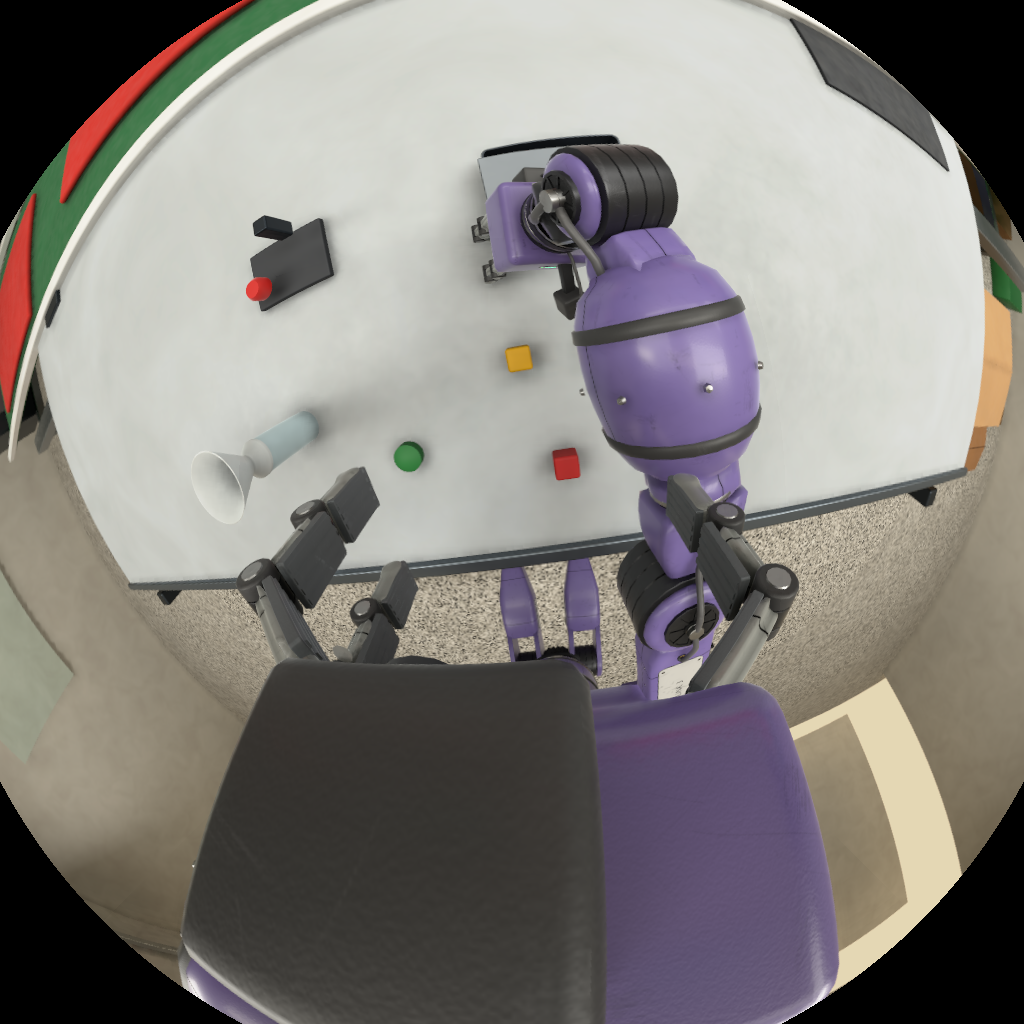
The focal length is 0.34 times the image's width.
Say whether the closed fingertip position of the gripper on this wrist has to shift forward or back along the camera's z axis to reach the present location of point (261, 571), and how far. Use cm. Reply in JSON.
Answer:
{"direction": "back", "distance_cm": 6.9}

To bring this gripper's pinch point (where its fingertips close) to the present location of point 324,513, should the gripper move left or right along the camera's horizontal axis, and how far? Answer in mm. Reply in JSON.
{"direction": "left", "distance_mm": 73}

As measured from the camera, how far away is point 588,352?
0.191 meters

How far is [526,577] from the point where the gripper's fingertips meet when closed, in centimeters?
90.2

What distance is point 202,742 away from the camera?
294.9cm

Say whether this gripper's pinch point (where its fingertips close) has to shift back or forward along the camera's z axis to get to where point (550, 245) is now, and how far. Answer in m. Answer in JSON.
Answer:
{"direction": "forward", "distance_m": 0.061}

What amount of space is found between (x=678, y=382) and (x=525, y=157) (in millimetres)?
351

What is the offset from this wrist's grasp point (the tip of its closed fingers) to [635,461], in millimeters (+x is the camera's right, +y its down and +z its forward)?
(76, -35, 65)

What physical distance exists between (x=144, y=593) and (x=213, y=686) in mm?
1861

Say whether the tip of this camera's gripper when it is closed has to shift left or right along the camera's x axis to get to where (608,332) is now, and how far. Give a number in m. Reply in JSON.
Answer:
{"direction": "right", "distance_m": 0.046}

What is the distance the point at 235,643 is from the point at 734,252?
13.060ft

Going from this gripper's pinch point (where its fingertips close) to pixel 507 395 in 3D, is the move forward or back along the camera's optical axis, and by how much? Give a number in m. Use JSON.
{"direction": "forward", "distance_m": 0.313}

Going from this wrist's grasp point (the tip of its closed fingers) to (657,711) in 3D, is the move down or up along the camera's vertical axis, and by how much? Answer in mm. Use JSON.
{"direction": "down", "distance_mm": 24}

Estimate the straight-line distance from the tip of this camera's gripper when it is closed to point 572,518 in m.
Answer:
0.424

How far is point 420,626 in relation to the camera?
6.584ft

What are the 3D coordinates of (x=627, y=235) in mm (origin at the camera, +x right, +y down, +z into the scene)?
(66, -158, 148)

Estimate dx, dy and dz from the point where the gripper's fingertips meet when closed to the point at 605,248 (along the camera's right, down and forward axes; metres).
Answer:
(0.049, -0.157, 0.006)

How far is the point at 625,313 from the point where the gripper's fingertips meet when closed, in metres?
0.119

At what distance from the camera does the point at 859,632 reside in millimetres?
2164

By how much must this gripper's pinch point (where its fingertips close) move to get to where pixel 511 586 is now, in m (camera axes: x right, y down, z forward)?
(-0.007, 0.217, 0.853)
